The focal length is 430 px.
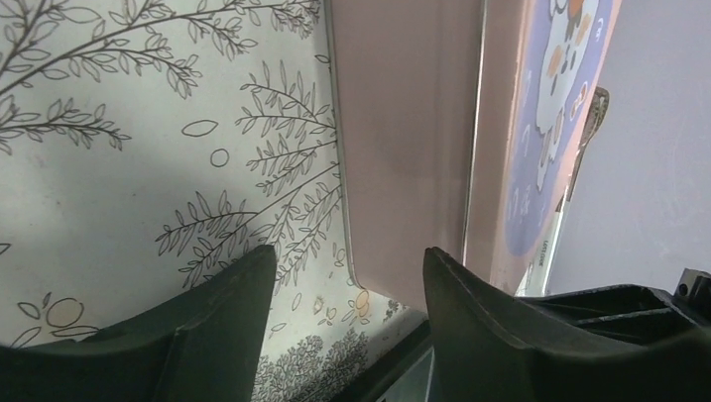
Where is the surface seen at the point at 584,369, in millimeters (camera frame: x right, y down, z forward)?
(25, 18, 46)

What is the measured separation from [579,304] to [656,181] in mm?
564

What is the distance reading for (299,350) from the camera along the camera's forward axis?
0.602ft

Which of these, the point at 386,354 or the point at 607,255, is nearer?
the point at 386,354

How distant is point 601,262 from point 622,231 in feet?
0.223

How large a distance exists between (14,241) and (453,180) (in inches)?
4.84

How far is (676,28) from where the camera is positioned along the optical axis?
0.580 m

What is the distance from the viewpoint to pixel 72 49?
89mm

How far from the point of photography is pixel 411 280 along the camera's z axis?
0.600 ft

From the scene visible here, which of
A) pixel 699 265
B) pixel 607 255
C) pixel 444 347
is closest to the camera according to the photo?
pixel 444 347

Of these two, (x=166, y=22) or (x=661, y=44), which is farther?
(x=661, y=44)

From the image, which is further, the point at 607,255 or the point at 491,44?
the point at 607,255

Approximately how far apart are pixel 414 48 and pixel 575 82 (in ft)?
0.373

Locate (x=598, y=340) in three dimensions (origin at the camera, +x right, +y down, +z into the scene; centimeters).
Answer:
(4.1, 2.3, 7.1)

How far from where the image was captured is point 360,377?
0.758ft

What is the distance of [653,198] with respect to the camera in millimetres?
655

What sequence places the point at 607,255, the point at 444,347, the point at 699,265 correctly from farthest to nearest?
the point at 607,255 > the point at 699,265 > the point at 444,347

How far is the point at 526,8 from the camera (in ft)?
0.381

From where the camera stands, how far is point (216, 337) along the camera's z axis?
86 millimetres

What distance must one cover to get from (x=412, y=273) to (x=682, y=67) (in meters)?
0.636

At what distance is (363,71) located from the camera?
15.1 centimetres

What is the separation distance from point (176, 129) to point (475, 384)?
0.095 m

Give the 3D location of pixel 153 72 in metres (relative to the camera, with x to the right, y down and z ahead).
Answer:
(-0.050, -0.032, 0.104)
